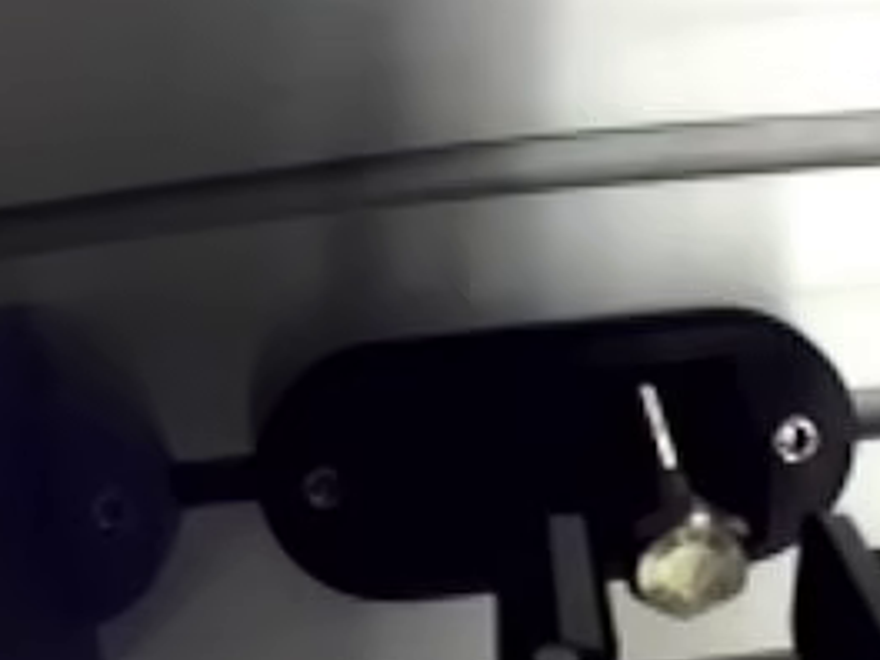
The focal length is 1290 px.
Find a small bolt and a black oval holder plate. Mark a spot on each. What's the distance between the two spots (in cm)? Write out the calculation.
Small bolt: pixel (798, 431), depth ≈ 21.7 cm
Black oval holder plate: pixel (448, 435), depth ≈ 21.4 cm
Offset in the image plane ≈ 6.0 cm
Depth offset = 21.7 − 21.4 = 0.3 cm
Total distance = √(offset in the image plane² + depth offset²) = √(6.0² + 0.3²) = 6.0 cm
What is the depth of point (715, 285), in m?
0.218
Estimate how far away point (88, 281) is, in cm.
21.8
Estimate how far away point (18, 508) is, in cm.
20.1
